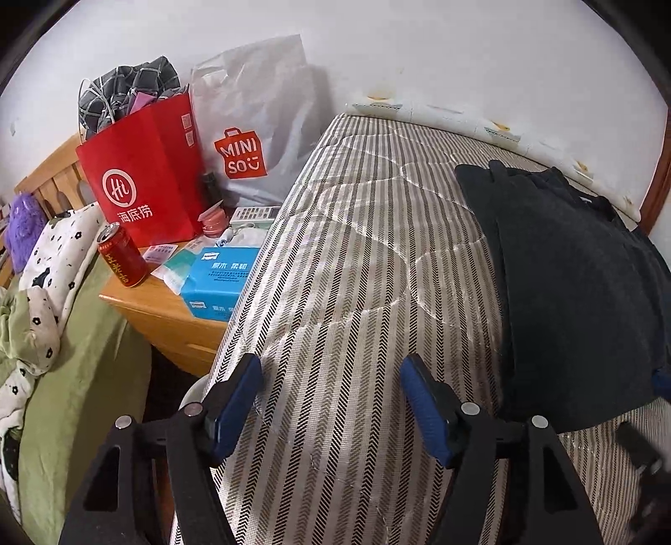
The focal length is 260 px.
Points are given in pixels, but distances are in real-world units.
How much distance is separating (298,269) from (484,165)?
31.0 cm

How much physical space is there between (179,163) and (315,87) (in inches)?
11.39

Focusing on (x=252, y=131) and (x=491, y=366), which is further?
(x=252, y=131)

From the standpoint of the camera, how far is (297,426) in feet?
0.334

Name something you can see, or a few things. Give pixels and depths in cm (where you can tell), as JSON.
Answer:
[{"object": "cluttered wooden nightstand", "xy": [168, 319], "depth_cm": 34.5}, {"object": "green-sheeted bed", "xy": [84, 356]}, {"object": "striped quilted mattress", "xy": [357, 260], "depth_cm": 16.3}]

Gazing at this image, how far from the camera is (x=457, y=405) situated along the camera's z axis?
75 mm

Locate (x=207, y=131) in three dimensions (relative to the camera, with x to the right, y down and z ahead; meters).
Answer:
(-0.216, -0.278, 0.347)

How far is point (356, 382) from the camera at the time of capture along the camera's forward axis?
0.378 ft

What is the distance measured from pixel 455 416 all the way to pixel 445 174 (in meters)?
0.265

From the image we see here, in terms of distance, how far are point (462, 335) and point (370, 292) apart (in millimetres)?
59

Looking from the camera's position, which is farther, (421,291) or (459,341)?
(421,291)

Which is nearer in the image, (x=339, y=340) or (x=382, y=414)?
(x=382, y=414)

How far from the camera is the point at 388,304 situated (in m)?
0.143

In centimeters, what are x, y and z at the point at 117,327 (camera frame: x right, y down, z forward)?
(-49.2, 8.3, 43.7)

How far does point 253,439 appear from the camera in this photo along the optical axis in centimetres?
9.7

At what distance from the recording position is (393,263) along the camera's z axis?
6.43 inches

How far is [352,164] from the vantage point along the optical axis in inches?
9.93

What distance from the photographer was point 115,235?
0.982 feet
